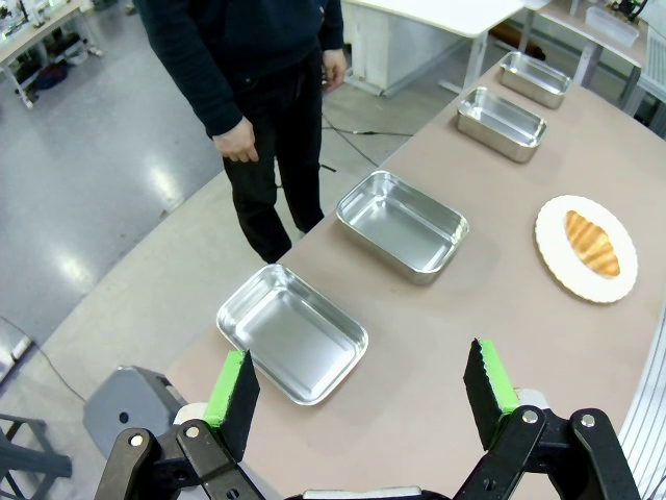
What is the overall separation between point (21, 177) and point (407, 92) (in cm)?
287.5

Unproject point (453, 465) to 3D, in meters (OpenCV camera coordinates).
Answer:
(0.154, 0.270, 0.419)

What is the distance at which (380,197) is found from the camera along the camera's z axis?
635 millimetres

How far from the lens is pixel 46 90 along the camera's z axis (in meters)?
2.827

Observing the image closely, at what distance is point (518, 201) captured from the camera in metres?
0.634

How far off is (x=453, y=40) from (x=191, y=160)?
6.818ft

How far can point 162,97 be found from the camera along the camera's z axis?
7.834 ft

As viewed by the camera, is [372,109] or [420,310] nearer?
[420,310]

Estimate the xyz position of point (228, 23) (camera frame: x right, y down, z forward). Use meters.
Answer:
(-0.201, -0.444, 0.609)

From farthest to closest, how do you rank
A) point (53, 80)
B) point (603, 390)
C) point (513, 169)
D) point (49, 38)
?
1. point (49, 38)
2. point (53, 80)
3. point (513, 169)
4. point (603, 390)

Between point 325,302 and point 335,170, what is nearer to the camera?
point 325,302

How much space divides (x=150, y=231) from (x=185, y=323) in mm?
575

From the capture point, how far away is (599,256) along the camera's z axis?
53.3 centimetres

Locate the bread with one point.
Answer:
[591,241]

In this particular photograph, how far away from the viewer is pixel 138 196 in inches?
74.90

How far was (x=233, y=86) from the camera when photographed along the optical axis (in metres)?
0.763

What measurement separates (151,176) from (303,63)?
148.7 centimetres

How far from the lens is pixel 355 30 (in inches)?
79.71
